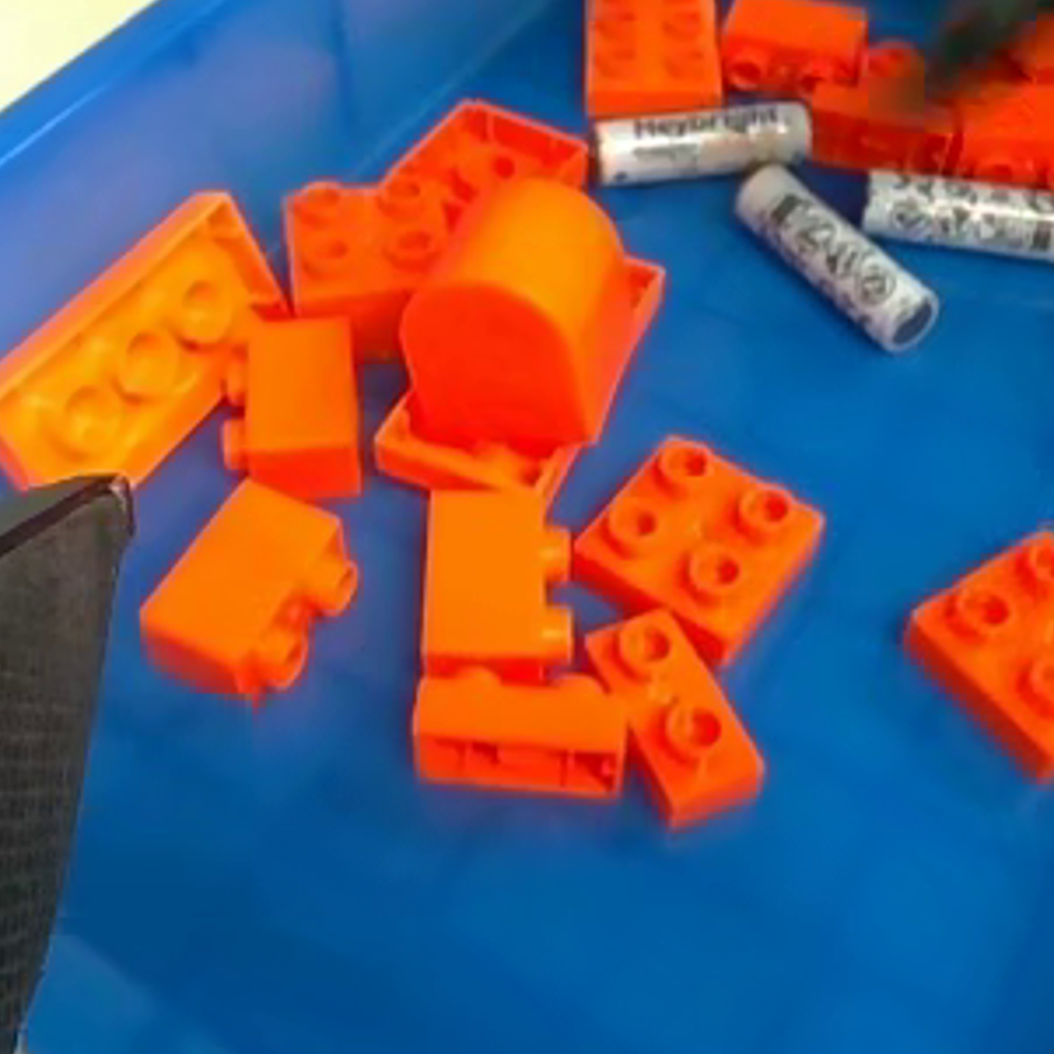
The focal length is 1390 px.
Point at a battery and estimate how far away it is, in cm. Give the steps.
Pixel: (775, 204)
Edges: (743, 183), (926, 336)
Span in the image = √((926 − 743)² + (336 − 183)²) = 239 px
Physical span ≈ 4.8 cm
Distance = focal length × physical span ÷ span in the image = 1390 × 4.8 ÷ 239 = 27.9 cm
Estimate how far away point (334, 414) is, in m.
0.232
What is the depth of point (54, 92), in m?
0.221
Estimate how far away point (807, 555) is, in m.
0.224
